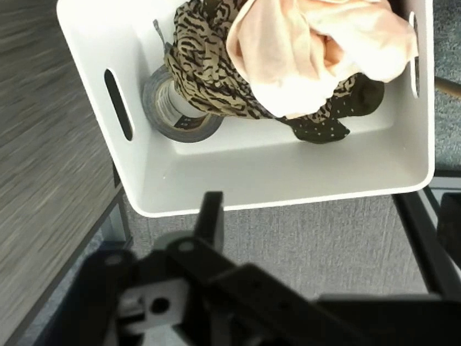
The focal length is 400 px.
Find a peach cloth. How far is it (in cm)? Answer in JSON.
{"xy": [317, 32], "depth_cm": 43.2}
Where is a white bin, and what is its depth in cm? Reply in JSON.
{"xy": [270, 169], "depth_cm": 58.9}
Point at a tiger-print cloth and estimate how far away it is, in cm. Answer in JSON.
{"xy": [209, 84], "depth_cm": 53.4}
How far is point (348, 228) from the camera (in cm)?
143.3
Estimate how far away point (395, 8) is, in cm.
45.8
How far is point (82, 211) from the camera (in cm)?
106.8
